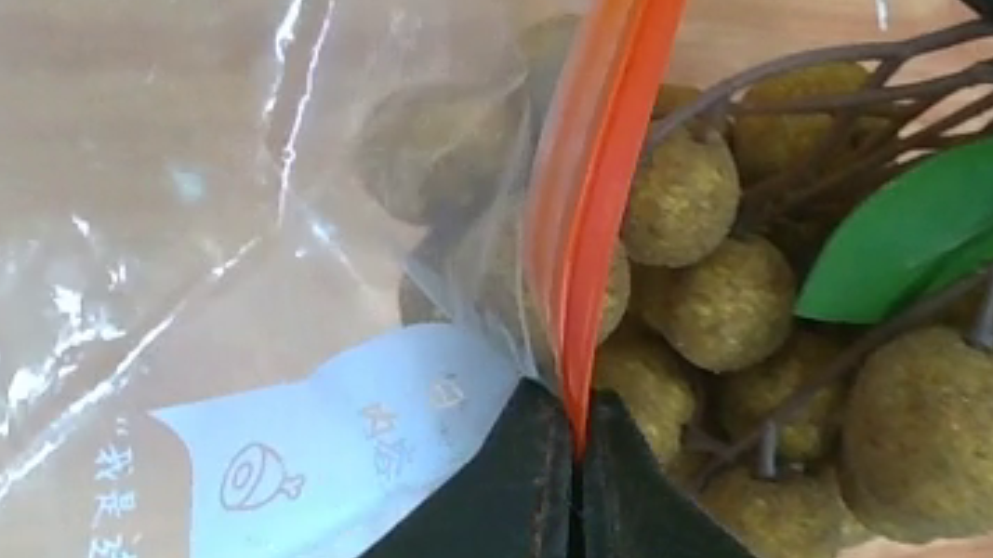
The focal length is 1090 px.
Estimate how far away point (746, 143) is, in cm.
16.7
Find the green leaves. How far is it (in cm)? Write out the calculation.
Position in the image: (955, 216)
Edge pixels: (922, 159), (979, 272)
Span in the image = √((979 - 922)² + (272 - 159)²) = 127 px
Actual span ≈ 1.6 cm
Depth = focal length · actual span / span in the image = 1090 · 1.6 / 127 = 13.7 cm
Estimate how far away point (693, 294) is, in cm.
15.5
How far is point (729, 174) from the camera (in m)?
0.152
